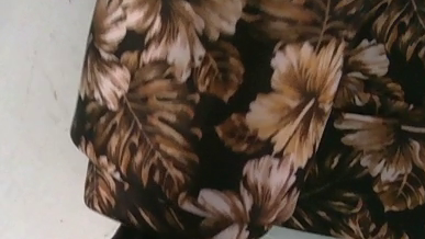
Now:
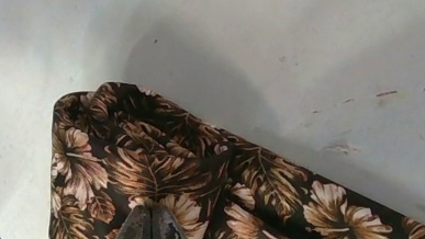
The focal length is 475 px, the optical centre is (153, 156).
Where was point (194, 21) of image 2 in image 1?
out of view
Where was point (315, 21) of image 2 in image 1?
out of view
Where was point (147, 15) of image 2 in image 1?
out of view
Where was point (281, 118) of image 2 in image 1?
out of view
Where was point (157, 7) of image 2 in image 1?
out of view
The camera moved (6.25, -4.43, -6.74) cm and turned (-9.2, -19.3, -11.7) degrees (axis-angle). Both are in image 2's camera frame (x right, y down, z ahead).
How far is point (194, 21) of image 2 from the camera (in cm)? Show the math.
In image 1: out of view, so can't triangulate
Depth by eye ≈ 15.7 cm
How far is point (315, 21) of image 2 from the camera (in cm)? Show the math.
In image 1: out of view, so can't triangulate
Depth by eye ≈ 13.0 cm
